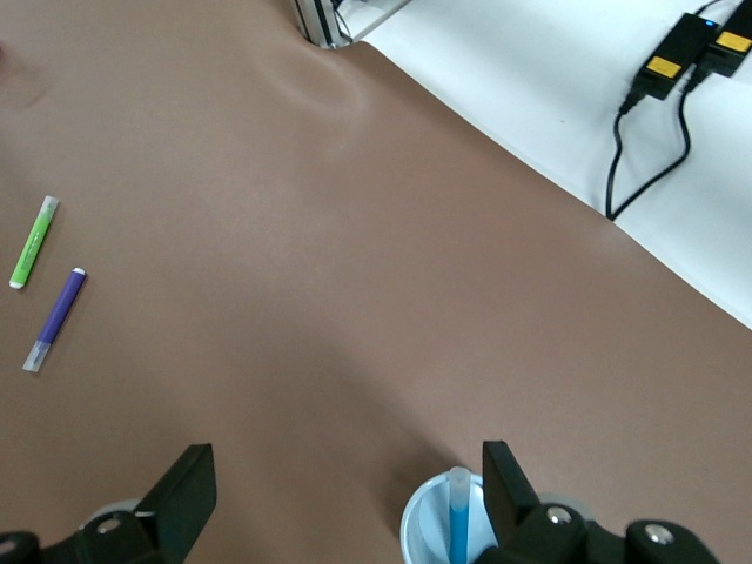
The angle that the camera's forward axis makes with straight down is 23 deg.
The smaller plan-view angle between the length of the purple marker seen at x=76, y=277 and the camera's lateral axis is 73 deg.
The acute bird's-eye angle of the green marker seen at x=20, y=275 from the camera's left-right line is 84 deg.
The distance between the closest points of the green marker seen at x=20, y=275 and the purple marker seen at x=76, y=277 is 66 millimetres.
